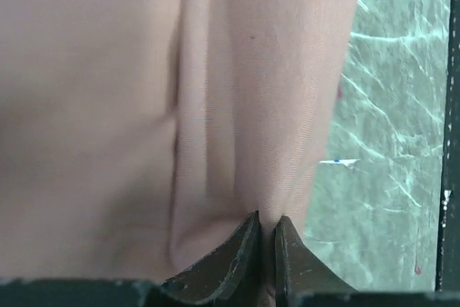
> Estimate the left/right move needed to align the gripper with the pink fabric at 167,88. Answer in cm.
4.5 cm left
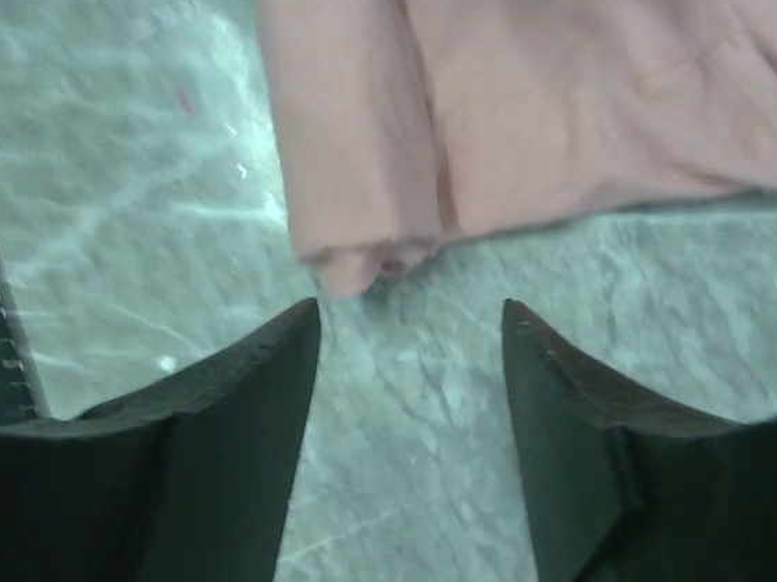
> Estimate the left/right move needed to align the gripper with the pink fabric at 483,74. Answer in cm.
3.1 cm right
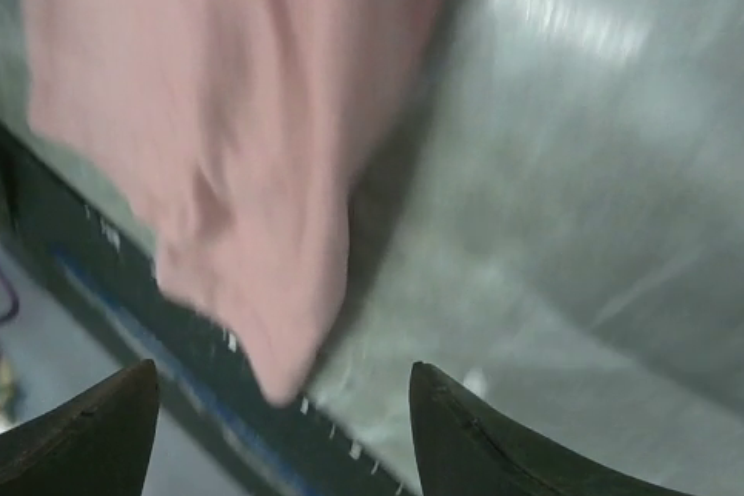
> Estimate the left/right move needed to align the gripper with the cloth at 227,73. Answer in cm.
2.0 cm left
